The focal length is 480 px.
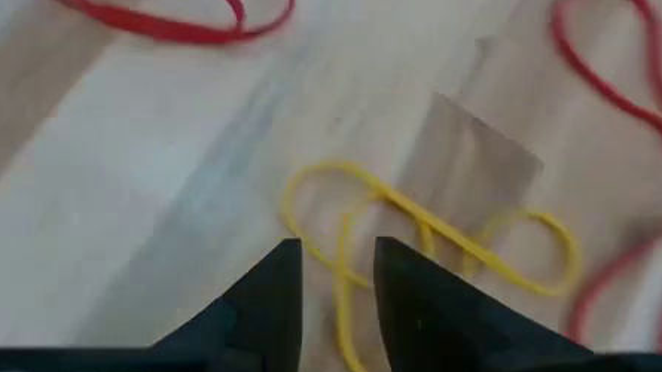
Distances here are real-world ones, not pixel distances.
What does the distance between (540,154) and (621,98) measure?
3.5cm

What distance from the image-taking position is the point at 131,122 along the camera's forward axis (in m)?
0.136

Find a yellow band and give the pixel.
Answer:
(430, 238)

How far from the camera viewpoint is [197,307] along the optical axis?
130 mm

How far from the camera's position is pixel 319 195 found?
5.55 inches

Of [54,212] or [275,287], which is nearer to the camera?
[275,287]

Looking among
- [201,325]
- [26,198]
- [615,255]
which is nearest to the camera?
[201,325]

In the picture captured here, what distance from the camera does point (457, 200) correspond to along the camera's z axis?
147mm

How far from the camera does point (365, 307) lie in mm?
137

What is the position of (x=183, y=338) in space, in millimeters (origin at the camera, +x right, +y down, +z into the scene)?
(-19, 20, 63)

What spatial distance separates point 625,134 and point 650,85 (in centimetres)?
2.1

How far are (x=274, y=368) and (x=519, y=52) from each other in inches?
5.35

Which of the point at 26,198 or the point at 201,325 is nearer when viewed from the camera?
the point at 201,325

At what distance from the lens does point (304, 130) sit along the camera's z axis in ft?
0.471

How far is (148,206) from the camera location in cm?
13.3

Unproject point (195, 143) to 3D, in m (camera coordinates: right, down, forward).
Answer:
(-0.040, -0.012, 0.138)

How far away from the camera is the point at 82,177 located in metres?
0.131

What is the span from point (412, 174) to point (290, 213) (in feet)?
0.126
